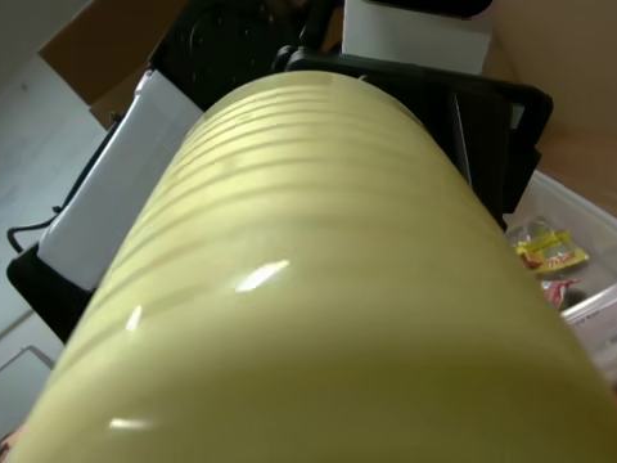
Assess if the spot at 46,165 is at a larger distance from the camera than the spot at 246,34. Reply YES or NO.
YES.
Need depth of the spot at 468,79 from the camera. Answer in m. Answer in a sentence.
I'd estimate 0.131 m.
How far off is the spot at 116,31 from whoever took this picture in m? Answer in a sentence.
I'd estimate 0.823 m.
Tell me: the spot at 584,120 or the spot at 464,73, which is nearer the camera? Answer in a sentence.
The closer one is the spot at 464,73.
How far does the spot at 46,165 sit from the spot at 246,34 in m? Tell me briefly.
Best guess: 2.669 m.
